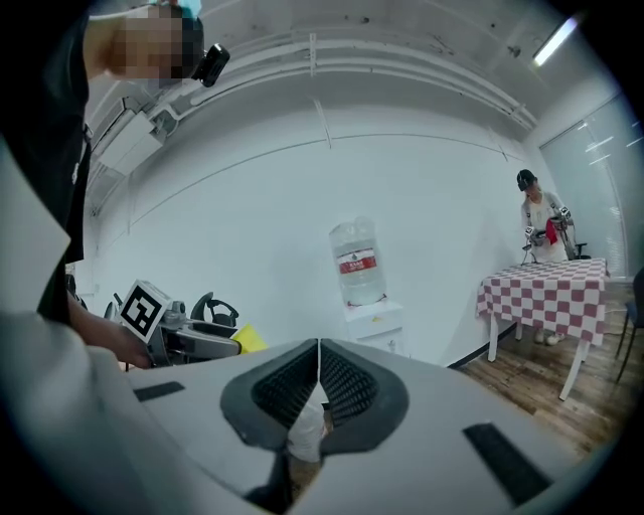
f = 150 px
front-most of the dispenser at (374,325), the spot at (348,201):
dispenser at (374,325)
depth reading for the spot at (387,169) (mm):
994
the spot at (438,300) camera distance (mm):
920
